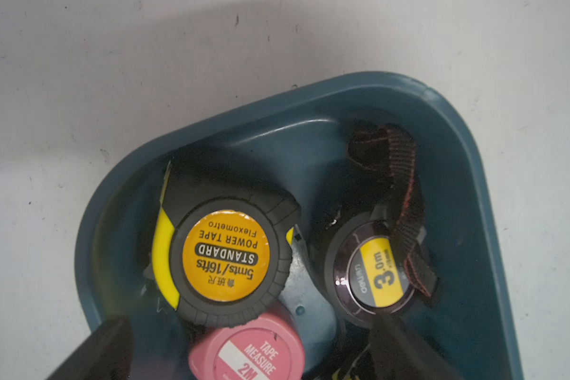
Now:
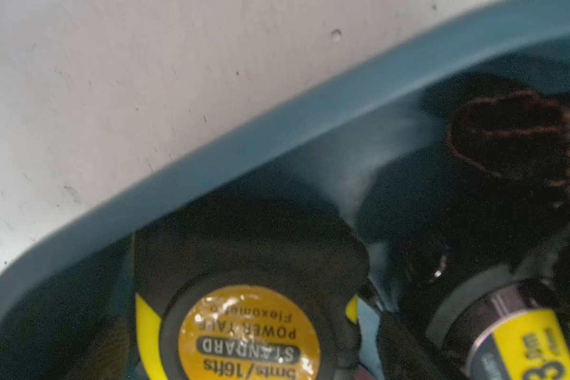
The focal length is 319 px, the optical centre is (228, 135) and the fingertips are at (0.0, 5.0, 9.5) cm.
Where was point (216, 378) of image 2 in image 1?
[203, 273]
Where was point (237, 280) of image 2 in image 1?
[227, 206]
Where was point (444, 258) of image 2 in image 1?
[339, 212]
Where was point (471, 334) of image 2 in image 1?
[348, 252]
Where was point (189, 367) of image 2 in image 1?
[187, 264]
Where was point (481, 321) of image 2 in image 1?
[353, 244]
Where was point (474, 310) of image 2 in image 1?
[350, 237]
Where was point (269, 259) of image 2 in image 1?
[247, 197]
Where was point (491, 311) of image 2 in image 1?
[358, 238]
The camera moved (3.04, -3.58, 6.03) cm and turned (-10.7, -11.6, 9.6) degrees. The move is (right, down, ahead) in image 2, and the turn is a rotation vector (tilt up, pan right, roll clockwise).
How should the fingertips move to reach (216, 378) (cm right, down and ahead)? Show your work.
Same point in image 1: (203, 273)
Lens distortion: small
With the camera's turn undone = (203, 273) rotated by (10.7, 11.6, -9.6) degrees = (285, 205)
Parallax in y = 205 − 378 = -173 px
Pixels from centre = 205 − 135 = 70 px
Depth = (focal length × move down − pixels from centre × move ahead) ÷ parallax = (319 × (-3.58) − 70 × 6.03) ÷ (-173) = (-1142.02 − 422.1) ÷ (-173) = -1564.12 ÷ (-173) = 9.0 cm
Right of the camera ≈ -0.4 cm
Down from the camera ≈ 6.4 cm
Offset = (right, down, depth) − fingertips = (-0.4, 6.4, 9.0) − (0.0, 5.0, 9.5) = (-0.4, 1.4, -0.5) cm
Would closing now pinch that exact spot? maybe
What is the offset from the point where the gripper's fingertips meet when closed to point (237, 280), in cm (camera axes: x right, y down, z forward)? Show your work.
Same point in image 1: (227, 206)
Lens distortion: small
With the camera's turn undone = (227, 206) rotated by (10.7, 11.6, -9.6) degrees = (299, 140)
Parallax in y = 140 − 280 = -140 px
Pixels from centre = 140 − 135 = 5 px
Depth = (focal length × move down − pixels from centre × move ahead) ÷ parallax = (319 × (-3.58) − 5 × 6.03) ÷ (-140) = (-1142.02 − 30.15) ÷ (-140) = -1172.17 ÷ (-140) = 8.4 cm
Right of the camera ≈ 0.2 cm
Down from the camera ≈ 3.5 cm
Offset = (right, down, depth) − fingertips = (0.2, 3.5, 8.4) − (0.0, 5.0, 9.5) = (0.2, -1.5, -1.1) cm
Would closing now pinch that exact spot? no
